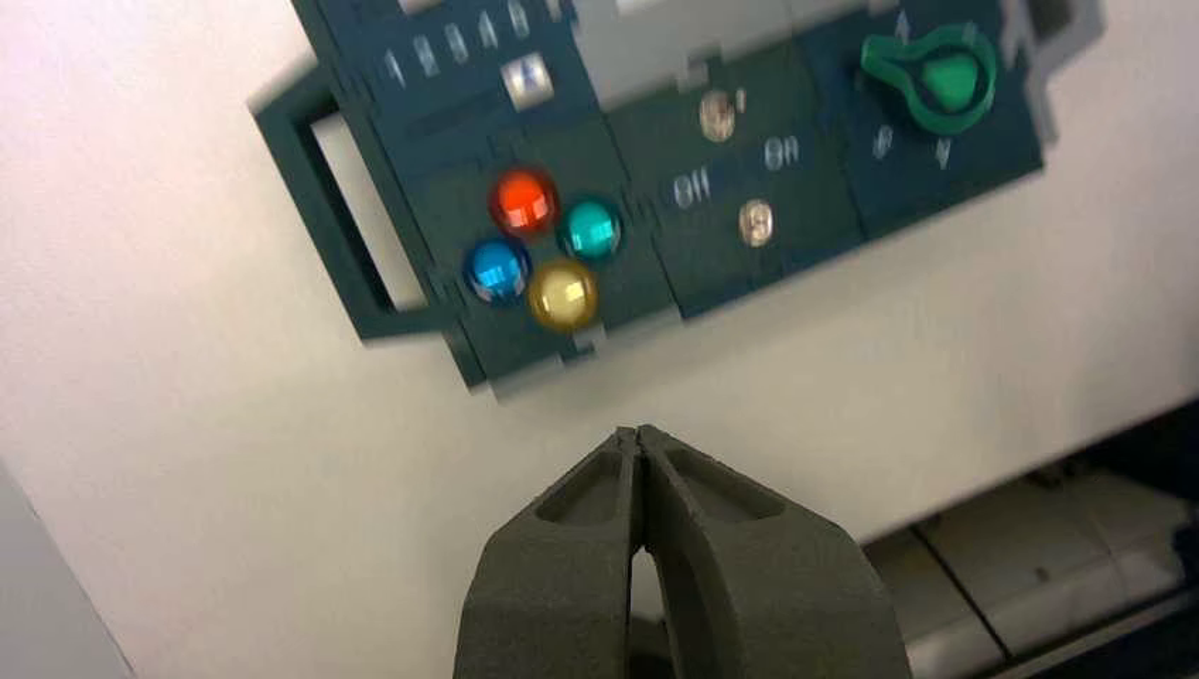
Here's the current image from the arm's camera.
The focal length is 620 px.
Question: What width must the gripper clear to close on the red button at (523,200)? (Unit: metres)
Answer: My estimate is 0.029 metres.

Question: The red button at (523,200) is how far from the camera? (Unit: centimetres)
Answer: Its depth is about 27.5 centimetres.

